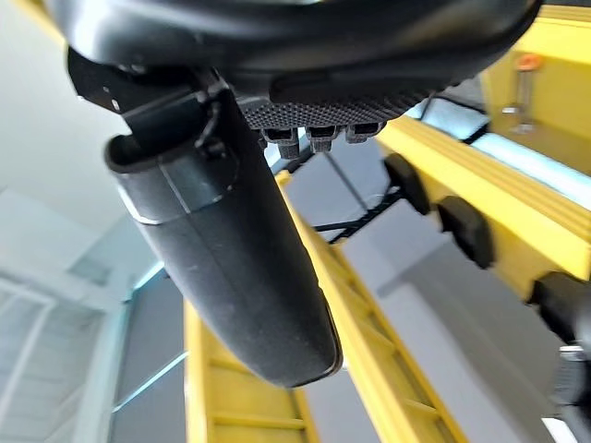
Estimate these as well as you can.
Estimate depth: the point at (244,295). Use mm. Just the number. 68
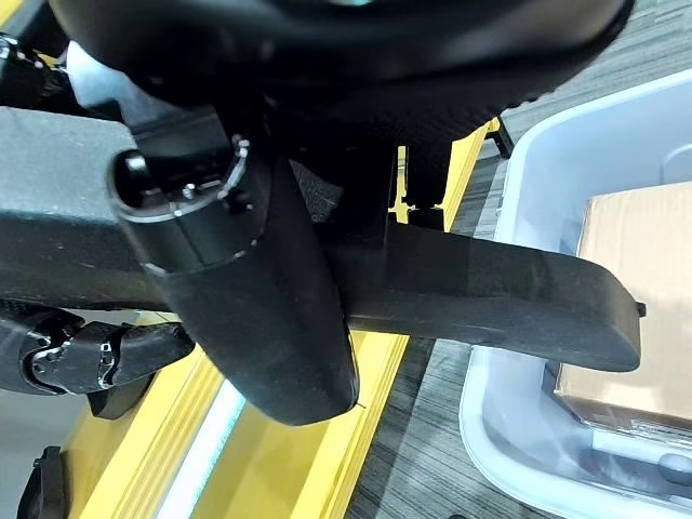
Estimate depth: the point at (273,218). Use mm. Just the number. 67
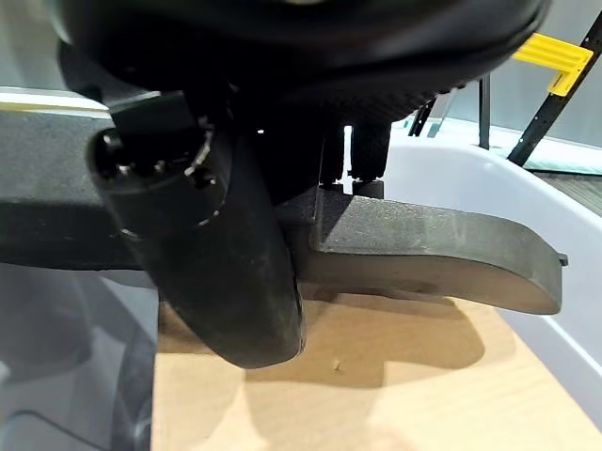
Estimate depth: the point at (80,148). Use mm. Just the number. 73
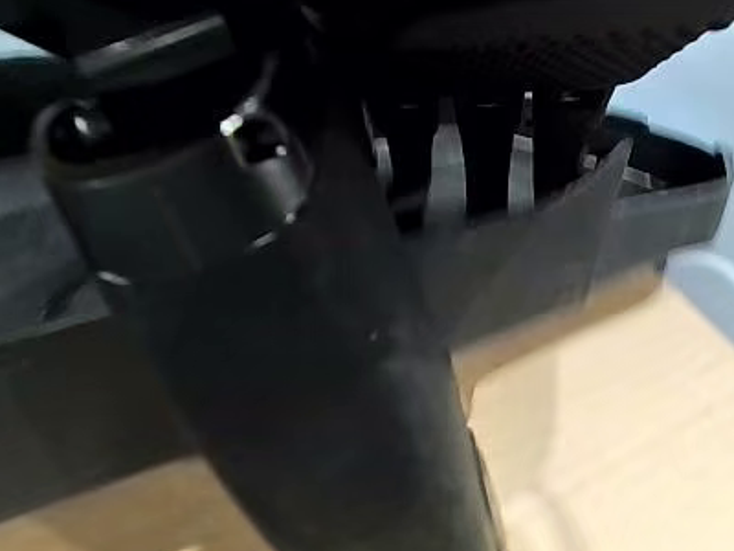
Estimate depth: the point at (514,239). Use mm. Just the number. 105
